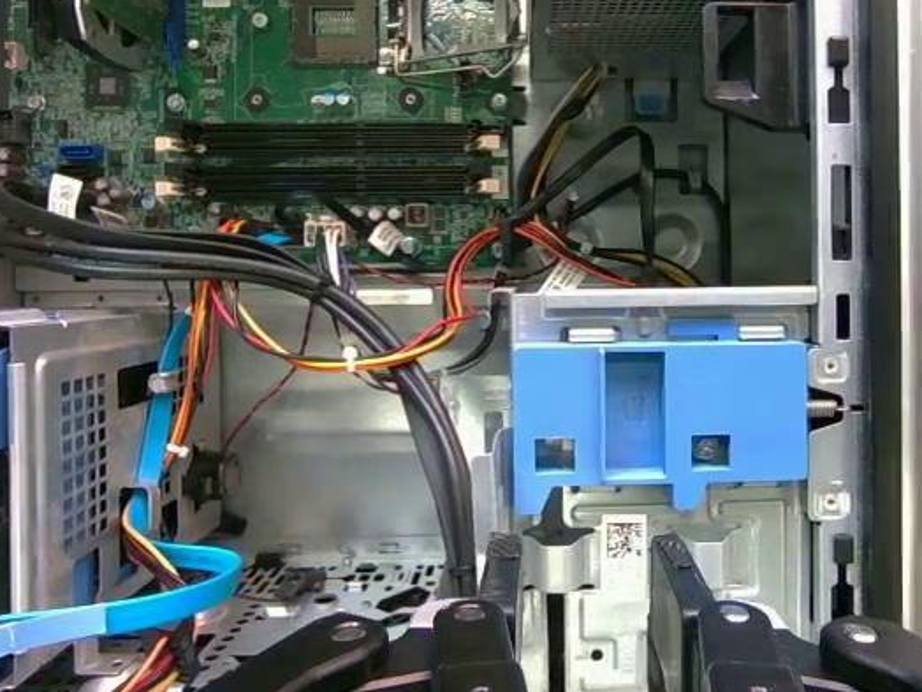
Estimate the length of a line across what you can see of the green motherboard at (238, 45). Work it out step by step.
Physical size ≈ 24.3 cm
Edges: (9, 32), (511, 62)
Size in pixels = sqrt((511 - 9)^2 + (62 - 32)^2) = 503 px
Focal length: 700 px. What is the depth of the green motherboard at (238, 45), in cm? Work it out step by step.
Depth = focal length * physical size / size in pixels = 700 * 24.3 / 503 = 33.8 cm
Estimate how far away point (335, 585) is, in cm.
32.4
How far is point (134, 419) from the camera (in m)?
0.271
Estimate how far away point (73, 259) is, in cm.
26.6
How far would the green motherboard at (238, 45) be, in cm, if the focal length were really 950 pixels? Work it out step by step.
Depth = focal length * physical size / size in pixels = 950 * 24.3 / 503 = 45.9 cm
